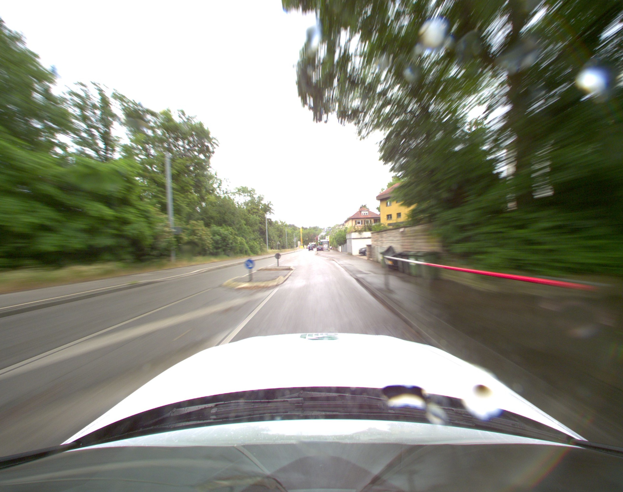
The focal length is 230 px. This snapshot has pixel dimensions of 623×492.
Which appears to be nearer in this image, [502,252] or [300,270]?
[502,252]

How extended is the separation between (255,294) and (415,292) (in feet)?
15.6

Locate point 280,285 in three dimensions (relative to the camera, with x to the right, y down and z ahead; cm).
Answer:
(-136, 155, 905)

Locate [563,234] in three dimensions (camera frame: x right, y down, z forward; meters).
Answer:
(5.53, -0.22, 5.20)

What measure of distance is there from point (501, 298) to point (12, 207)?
16667 millimetres

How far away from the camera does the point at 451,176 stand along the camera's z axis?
282 inches

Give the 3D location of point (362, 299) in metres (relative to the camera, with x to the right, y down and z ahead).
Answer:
(1.28, 1.49, 6.37)

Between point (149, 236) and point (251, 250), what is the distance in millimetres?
25769

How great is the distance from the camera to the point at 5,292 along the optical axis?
7.66m

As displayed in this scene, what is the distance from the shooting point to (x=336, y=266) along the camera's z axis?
16.6 meters

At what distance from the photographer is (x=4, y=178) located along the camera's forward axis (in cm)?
935

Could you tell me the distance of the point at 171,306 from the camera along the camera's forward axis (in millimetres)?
5940

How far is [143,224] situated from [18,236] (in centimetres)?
440

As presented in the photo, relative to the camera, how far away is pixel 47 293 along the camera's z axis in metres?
7.35

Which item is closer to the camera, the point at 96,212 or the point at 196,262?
the point at 96,212

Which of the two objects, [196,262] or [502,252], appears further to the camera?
[196,262]

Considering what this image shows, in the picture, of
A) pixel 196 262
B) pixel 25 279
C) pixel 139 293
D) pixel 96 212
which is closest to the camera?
pixel 139 293

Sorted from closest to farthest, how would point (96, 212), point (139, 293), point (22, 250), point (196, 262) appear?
point (139, 293), point (22, 250), point (96, 212), point (196, 262)

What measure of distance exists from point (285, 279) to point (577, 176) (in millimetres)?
9615

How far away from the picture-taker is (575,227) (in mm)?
5423

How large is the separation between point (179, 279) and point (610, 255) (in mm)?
14310

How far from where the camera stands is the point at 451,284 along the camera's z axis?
755 cm

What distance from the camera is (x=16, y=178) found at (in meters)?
9.66
